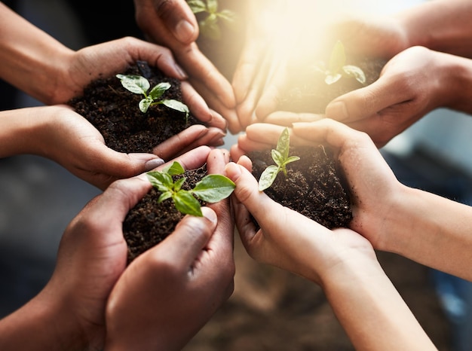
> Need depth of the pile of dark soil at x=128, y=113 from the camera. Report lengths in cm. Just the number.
39.2
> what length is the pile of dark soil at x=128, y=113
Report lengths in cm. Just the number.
10.4
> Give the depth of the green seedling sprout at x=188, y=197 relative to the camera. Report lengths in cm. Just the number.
31.8
